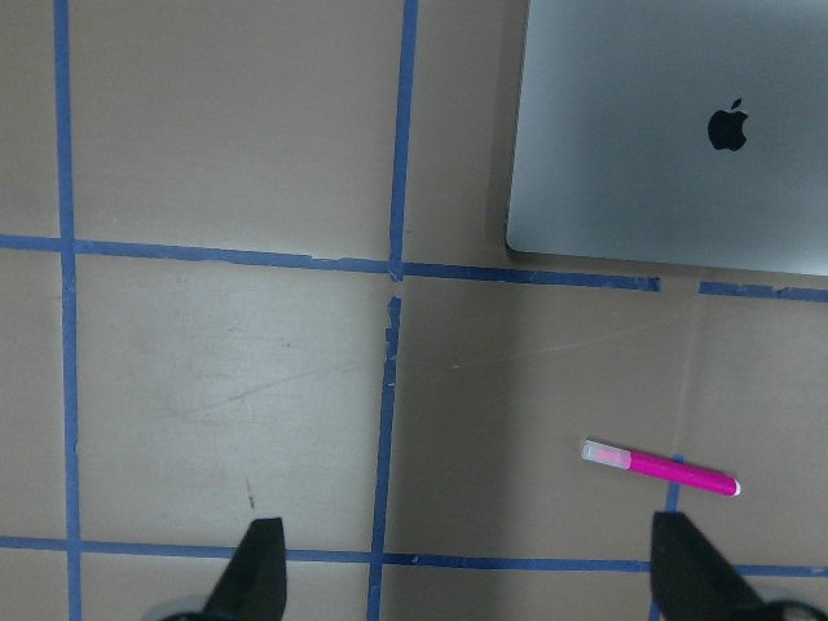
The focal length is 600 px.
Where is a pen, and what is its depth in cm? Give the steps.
Position in the image: (602, 453)
Edge pixels: (582, 448), (740, 488)
Apparent span = √((740 − 582)² + (488 − 448)²) = 163 px
Real span ≈ 13.6 cm
Depth = focal length × real span ÷ apparent span = 600 × 13.6 ÷ 163 = 50.1 cm
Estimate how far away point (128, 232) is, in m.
0.44
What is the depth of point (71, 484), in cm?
47.0
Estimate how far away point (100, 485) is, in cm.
47.1
